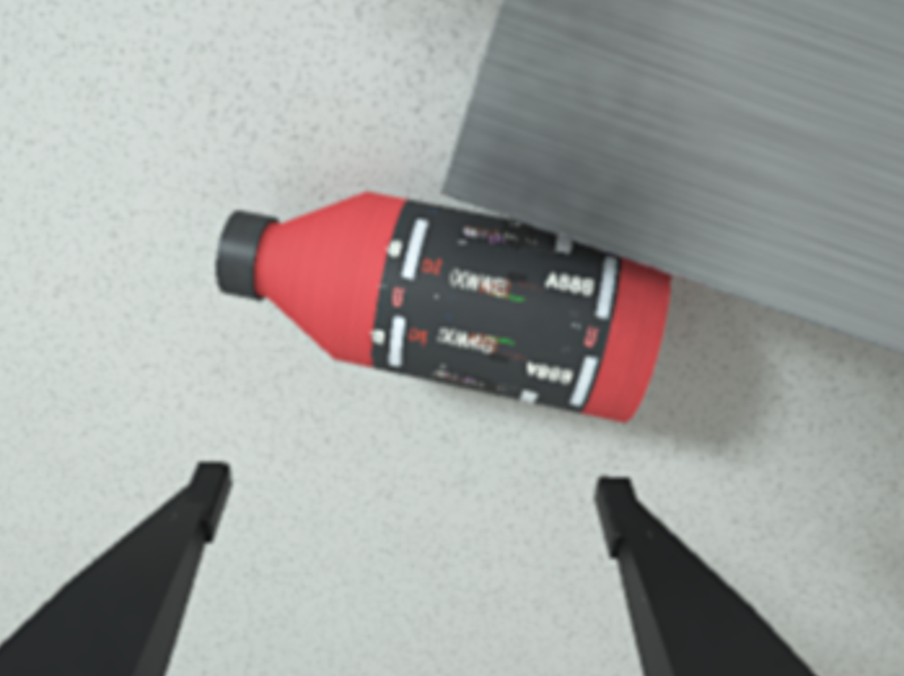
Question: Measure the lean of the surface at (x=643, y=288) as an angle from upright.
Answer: about 37 degrees

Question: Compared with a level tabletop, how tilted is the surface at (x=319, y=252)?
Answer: about 46 degrees

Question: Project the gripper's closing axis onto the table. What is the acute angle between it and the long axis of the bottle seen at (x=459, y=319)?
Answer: about 7 degrees

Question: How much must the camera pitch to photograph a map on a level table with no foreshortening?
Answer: about 27 degrees

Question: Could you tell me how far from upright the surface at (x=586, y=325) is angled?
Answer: about 66 degrees

